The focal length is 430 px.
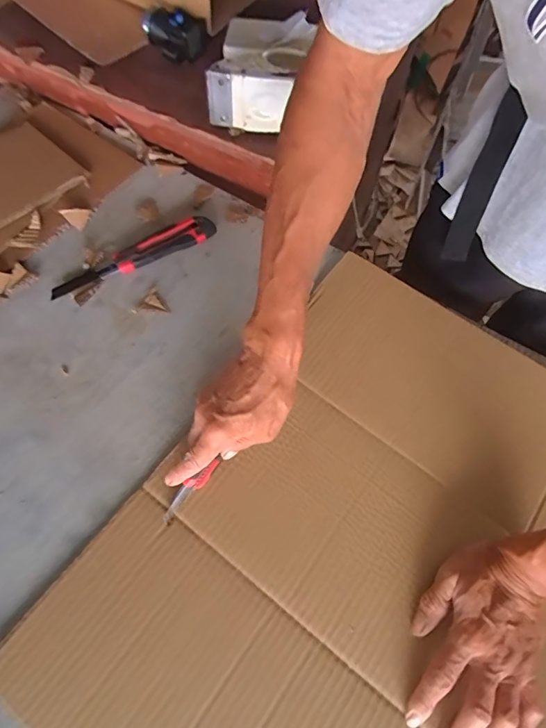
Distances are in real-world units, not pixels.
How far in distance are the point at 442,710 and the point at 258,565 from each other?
19.7 cm

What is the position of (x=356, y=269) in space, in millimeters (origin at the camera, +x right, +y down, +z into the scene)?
(107, -120, 553)

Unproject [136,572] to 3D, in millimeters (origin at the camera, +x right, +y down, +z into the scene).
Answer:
(-130, 198, 412)

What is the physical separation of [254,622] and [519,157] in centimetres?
52.1

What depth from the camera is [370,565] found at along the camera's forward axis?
1.395 ft

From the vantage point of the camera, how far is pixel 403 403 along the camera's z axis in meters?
0.515

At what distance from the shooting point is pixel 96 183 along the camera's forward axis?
625 mm

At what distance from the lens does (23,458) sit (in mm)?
459

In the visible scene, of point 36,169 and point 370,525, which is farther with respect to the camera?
point 36,169

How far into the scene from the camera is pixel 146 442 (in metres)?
0.474

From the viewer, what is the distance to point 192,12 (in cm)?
64.2

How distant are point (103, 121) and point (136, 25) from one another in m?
0.247

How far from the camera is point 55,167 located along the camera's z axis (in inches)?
27.93

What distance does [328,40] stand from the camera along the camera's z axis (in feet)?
1.096

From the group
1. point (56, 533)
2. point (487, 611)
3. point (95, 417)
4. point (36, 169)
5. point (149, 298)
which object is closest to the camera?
point (487, 611)

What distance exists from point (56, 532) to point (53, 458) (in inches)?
2.95

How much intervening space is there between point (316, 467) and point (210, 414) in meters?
0.143

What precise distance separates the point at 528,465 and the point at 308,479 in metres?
0.247

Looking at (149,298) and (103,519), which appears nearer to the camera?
(103,519)

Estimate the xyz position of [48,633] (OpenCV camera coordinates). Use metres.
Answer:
(-0.200, 0.240, 0.386)

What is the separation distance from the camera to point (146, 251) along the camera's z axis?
57.2cm

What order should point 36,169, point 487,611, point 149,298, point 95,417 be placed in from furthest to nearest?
point 36,169
point 149,298
point 95,417
point 487,611

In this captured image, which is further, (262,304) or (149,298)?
(149,298)
